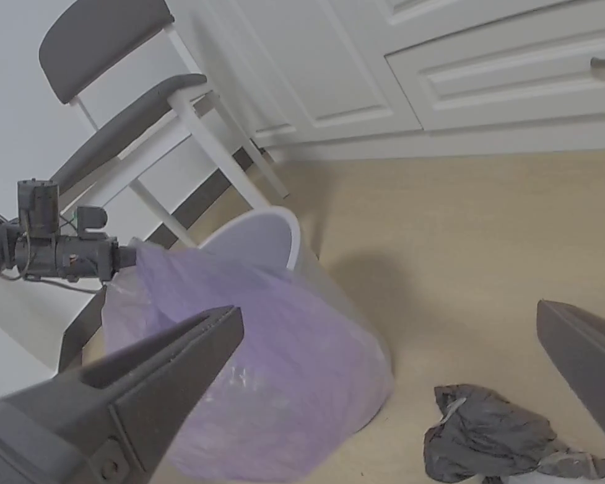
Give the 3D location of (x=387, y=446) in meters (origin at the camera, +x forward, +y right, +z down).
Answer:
(0.358, 0.086, 0.247)

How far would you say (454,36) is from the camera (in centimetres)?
38.1

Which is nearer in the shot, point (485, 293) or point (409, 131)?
point (485, 293)

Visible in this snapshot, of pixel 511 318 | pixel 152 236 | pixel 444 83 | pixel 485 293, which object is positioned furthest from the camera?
pixel 152 236

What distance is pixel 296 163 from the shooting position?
114.4 cm

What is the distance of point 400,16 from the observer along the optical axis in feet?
1.357

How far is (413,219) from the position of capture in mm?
580

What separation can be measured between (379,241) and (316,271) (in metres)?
0.309

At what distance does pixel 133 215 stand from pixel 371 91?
1.079m

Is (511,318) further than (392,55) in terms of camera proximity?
No

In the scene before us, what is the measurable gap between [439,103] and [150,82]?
1.116 metres

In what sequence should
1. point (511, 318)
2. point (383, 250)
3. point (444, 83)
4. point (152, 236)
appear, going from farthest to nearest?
point (152, 236) > point (383, 250) > point (444, 83) > point (511, 318)

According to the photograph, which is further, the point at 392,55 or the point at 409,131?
the point at 409,131

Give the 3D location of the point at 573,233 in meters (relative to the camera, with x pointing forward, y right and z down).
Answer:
(0.339, 0.358, 0.011)

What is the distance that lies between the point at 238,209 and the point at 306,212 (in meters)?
0.398

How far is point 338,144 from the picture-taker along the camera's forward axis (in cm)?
87.4

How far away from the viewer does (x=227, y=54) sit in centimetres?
86.9

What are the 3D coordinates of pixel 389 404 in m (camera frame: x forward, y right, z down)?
(0.393, 0.098, 0.209)

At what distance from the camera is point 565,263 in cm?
32.9

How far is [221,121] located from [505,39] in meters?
1.216

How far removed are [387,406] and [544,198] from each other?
0.376 meters

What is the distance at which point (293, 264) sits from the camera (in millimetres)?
285

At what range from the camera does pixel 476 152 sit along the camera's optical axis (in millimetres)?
558
